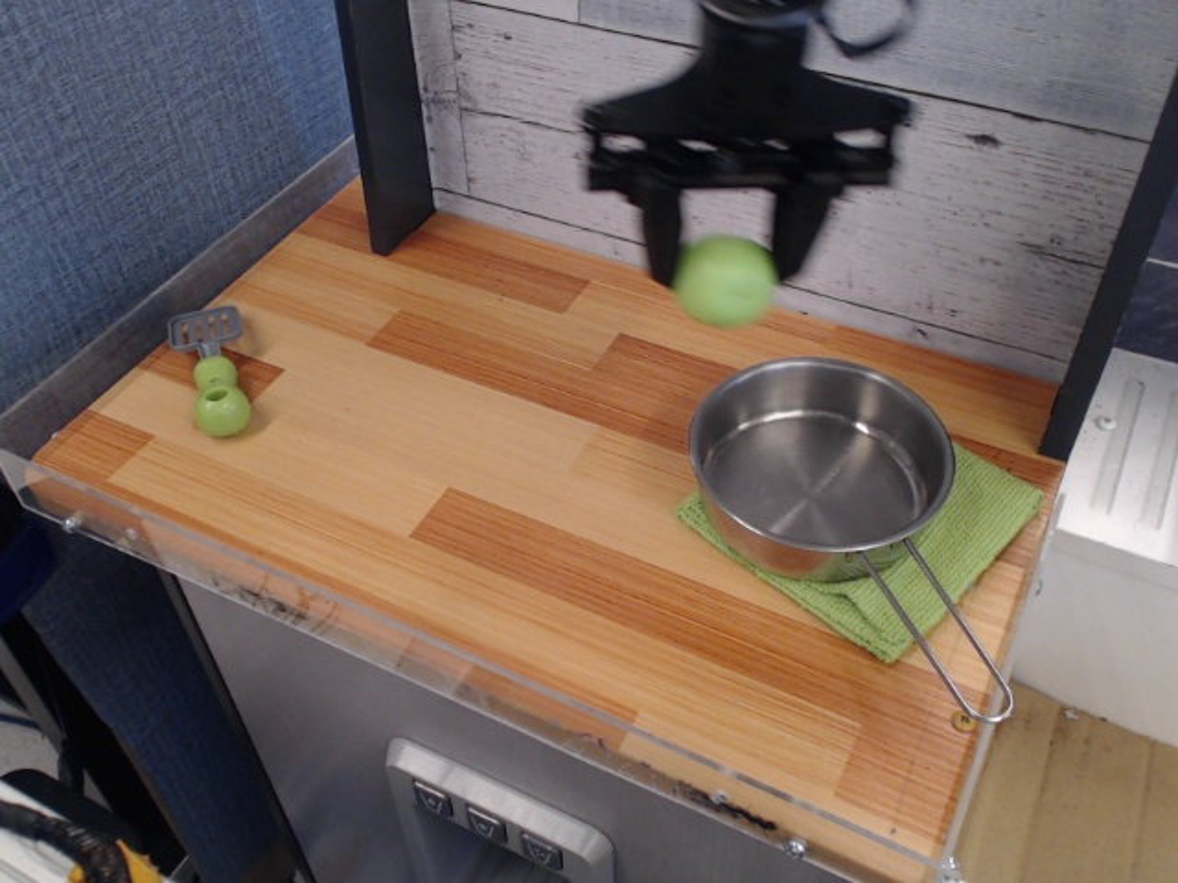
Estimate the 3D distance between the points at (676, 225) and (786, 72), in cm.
6.5
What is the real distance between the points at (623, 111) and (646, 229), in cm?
4.1
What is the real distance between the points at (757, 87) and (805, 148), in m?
0.044
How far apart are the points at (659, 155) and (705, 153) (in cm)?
1.8
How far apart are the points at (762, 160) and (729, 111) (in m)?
0.032
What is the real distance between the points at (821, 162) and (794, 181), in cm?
1.2
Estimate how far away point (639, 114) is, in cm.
35.6
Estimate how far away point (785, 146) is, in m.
0.374
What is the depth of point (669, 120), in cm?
35.4
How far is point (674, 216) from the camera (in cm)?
37.3
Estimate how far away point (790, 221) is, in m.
0.379
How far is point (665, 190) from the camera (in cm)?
36.4
